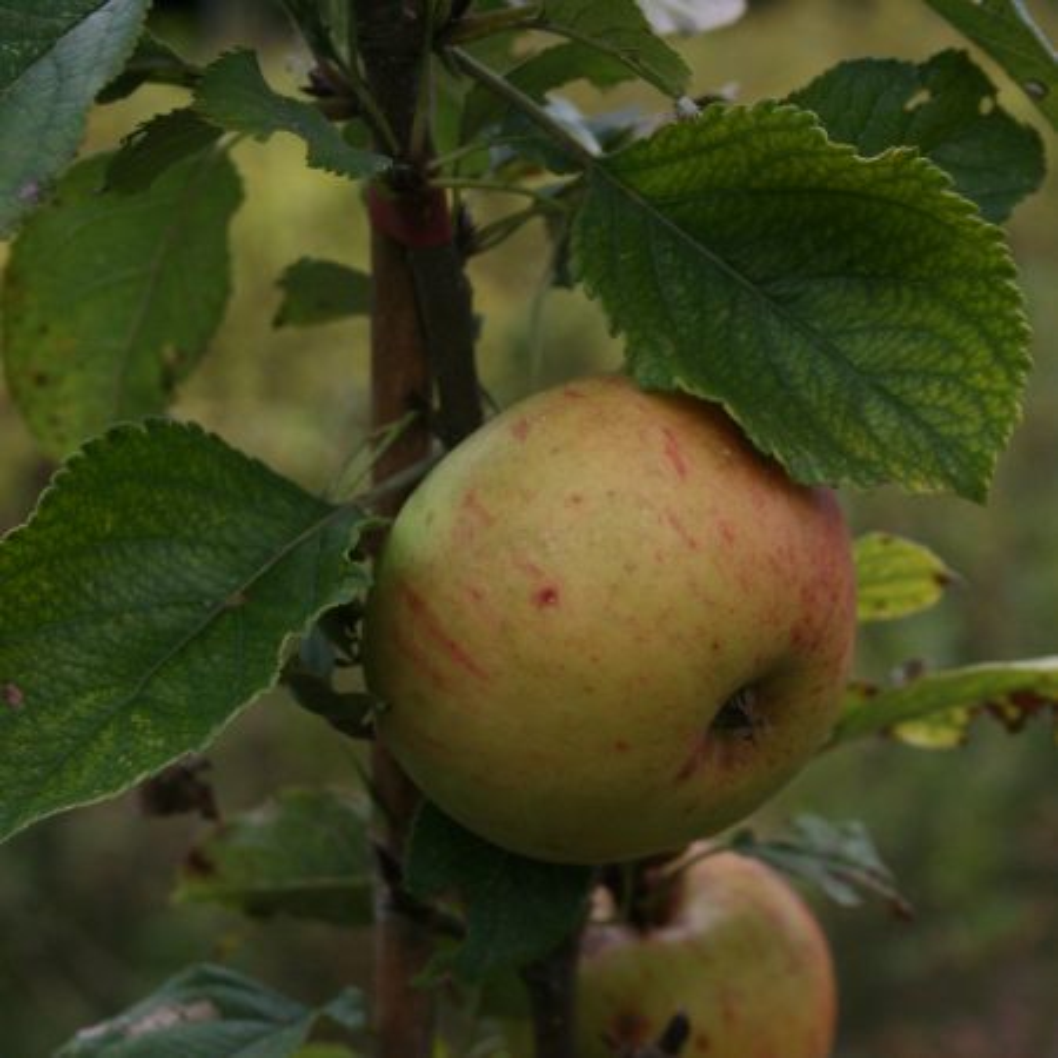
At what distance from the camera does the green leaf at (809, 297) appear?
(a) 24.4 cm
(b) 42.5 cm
(b) 42.5 cm
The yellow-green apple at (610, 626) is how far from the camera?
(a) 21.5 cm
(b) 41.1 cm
(b) 41.1 cm
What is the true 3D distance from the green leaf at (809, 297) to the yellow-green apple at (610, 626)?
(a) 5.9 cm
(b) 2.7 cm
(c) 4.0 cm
(a) 5.9 cm
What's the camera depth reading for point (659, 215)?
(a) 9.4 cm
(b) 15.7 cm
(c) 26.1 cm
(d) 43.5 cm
(d) 43.5 cm
